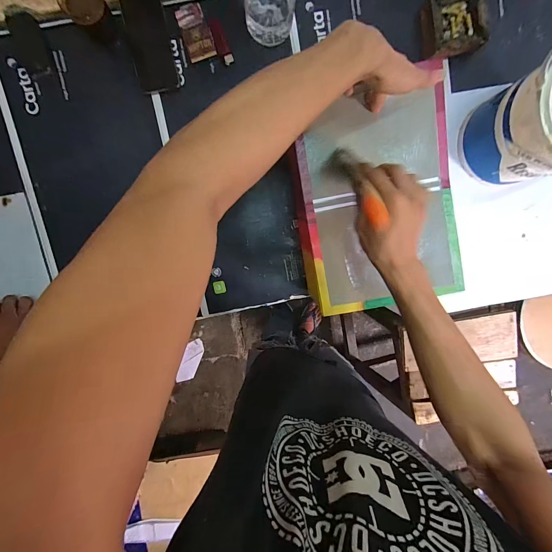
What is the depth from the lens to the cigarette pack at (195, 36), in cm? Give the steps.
Edges: (186, 4), (205, 60)
True size across the view ≈ 11.2 cm
Apparent size = √((205 - 186)² + (60 - 4)²) = 59 px
Focal length ≈ 280 px
Depth = focal length × true size / apparent size = 280 × 11.2 / 59 = 53.2 cm
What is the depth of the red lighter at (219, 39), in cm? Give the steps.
Edges: (211, 18), (229, 65)
True size across the view ≈ 9.6 cm
Apparent size = √((229 - 211)² + (65 - 18)²) = 50 px
Depth = focal length × true size / apparent size = 280 × 9.6 / 50 = 53.8 cm
